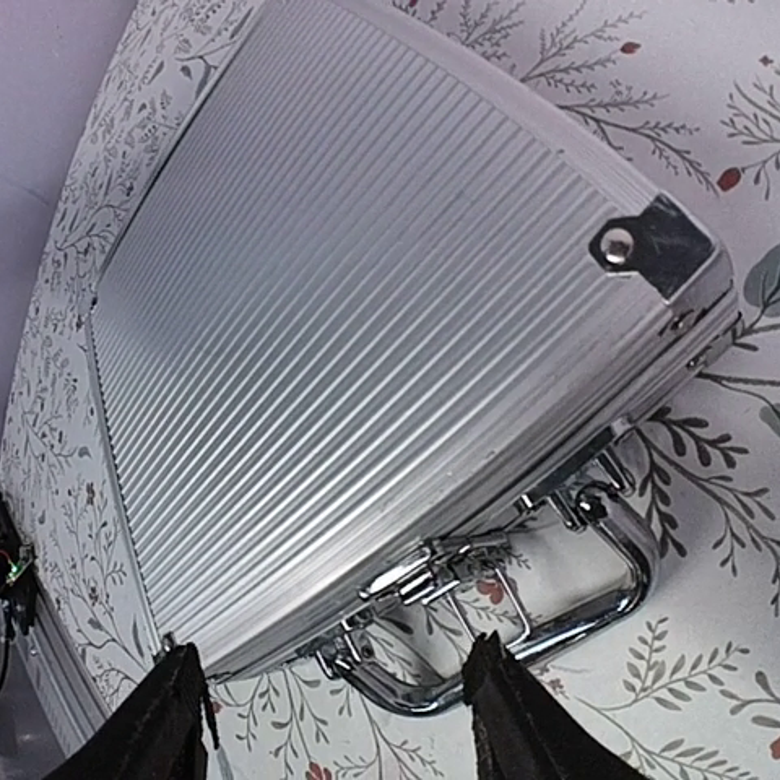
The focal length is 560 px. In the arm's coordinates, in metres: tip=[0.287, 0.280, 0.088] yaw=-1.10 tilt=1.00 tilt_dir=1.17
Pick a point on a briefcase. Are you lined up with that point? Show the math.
Briefcase: at (392, 301)
Going straight down, the gripper lands at: (527, 608)
Offset right in the image ≈ 0.004 m
Offset up in the image ≈ 0.076 m
Image right, in the arm's axes = (cos(yaw), sin(yaw)) = (cos(-1.10), sin(-1.10)) = (0.454, -0.891)
Image up, in the arm's axes = (-sin(yaw), cos(yaw)) = (0.891, 0.454)
Move = offset right * image right + offset up * image up = 0.004 * (0.454, -0.891) + 0.076 * (0.891, 0.454) = (0.070, 0.031) m
Target = tip + move = (0.287, 0.280) + (0.070, 0.031) = (0.357, 0.311) m
Distance to move = sqrt(0.070^2 + 0.031^2) = 0.077 m
Lined up (within 0.02 m)? 0.077 >= 0.02, so no
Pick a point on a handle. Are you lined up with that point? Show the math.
Handle: at (611, 519)
Going straight down, the gripper lands at: (527, 608)
Offset right in the image ≈ 0.035 m
Offset up in the image ≈ 0.025 m
Image right, in the arm's axes = (cos(yaw), sin(yaw)) = (cos(-1.10), sin(-1.10)) = (0.454, -0.891)
Image up, in the arm's axes = (-sin(yaw), cos(yaw)) = (0.891, 0.454)
Move = offset right * image right + offset up * image up = 0.035 * (0.454, -0.891) + 0.025 * (0.891, 0.454) = (0.038, -0.020) m
Target = tip + move = (0.287, 0.280) + (0.038, -0.020) = (0.325, 0.260) m
Distance to move = sqrt(0.038^2 + (-0.020)^2) = 0.043 m
Lined up (within 0.02 m)? 0.043 >= 0.02, so no
